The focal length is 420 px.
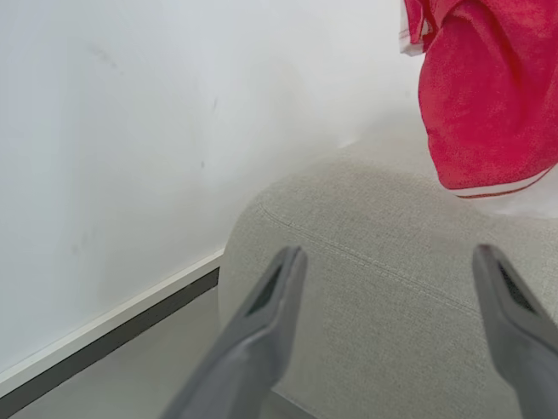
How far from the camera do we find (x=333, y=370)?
1.375ft

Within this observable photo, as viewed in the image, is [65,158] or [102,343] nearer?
[65,158]

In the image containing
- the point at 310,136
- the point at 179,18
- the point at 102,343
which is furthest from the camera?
the point at 310,136

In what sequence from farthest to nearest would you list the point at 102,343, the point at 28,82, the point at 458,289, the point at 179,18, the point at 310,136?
the point at 310,136 > the point at 102,343 > the point at 179,18 > the point at 28,82 > the point at 458,289

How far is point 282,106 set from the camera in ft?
2.543

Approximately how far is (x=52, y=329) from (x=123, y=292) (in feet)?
0.314

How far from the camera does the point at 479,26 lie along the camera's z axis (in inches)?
8.89

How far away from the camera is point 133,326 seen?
681 millimetres

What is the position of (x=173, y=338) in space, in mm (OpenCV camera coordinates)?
(-160, 201, 708)

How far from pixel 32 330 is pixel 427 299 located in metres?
0.459

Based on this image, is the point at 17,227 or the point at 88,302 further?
the point at 88,302

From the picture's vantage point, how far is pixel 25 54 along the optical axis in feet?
1.441

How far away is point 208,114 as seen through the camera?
0.646 m

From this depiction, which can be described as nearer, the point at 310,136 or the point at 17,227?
the point at 17,227

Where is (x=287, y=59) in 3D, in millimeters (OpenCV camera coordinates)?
(13, -263, 734)

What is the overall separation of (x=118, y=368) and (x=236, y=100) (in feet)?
1.407

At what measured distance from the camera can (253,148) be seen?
0.756m

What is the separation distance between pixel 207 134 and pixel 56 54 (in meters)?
0.231

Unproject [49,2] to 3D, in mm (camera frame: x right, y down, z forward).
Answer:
(-216, -198, 438)

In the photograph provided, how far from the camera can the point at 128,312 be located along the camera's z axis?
66.0 cm

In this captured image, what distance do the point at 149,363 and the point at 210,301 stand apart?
0.138 m

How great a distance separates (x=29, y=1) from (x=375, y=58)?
73.5 centimetres

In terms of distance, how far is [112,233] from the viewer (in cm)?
59.1
